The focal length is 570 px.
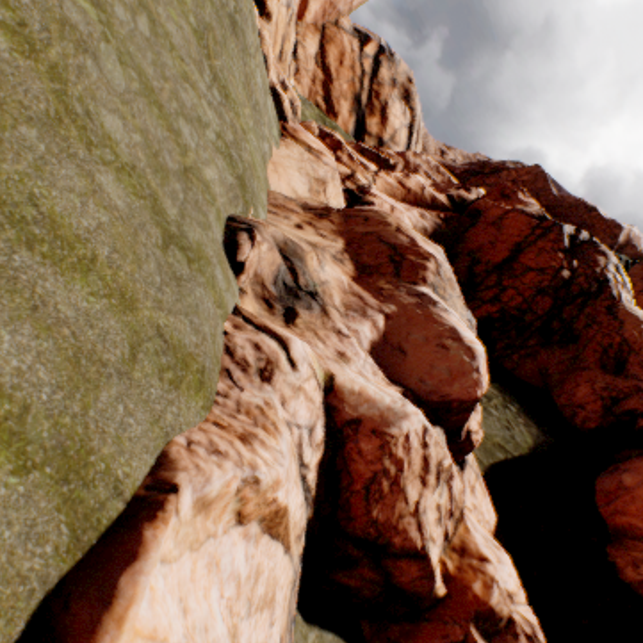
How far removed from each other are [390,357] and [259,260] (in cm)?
526

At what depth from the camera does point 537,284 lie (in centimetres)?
3833

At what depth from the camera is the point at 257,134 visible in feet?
77.1

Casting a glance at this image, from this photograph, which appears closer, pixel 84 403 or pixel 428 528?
pixel 84 403

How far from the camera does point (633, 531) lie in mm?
25307

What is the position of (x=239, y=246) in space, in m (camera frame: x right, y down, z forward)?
(-2.22, -2.05, 15.21)

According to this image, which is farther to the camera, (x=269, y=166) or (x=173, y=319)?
(x=269, y=166)

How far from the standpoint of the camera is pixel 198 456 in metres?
9.39

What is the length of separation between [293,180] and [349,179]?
42.1 ft

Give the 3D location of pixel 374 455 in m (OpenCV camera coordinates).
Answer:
(1.33, 3.33, 14.53)

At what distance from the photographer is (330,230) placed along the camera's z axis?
73.1 ft

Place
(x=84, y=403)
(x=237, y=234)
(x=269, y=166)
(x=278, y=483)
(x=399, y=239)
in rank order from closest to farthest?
1. (x=84, y=403)
2. (x=278, y=483)
3. (x=237, y=234)
4. (x=399, y=239)
5. (x=269, y=166)

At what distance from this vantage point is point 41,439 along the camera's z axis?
720 centimetres

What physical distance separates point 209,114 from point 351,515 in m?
12.2

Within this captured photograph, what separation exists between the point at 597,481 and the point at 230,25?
27.6 metres

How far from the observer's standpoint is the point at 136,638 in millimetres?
6470

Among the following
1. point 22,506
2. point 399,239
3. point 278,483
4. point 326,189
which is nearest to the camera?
point 22,506

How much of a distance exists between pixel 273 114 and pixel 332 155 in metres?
7.61

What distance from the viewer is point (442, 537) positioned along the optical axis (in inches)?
678

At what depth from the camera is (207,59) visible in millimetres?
18334

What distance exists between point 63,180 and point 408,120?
2415 inches

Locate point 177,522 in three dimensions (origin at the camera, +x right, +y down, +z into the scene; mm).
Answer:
(-2065, 2842, 8188)

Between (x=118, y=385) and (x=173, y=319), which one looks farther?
(x=173, y=319)
